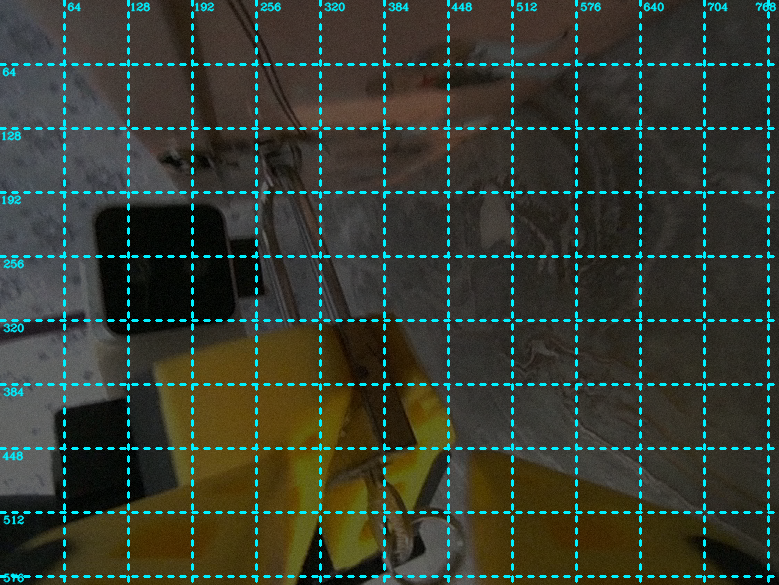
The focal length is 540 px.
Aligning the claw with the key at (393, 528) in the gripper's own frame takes 0.003 m to the right and 0.031 m down.
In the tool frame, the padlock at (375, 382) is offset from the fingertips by 0.001 m to the left, 0.013 m up and 0.011 m forward.
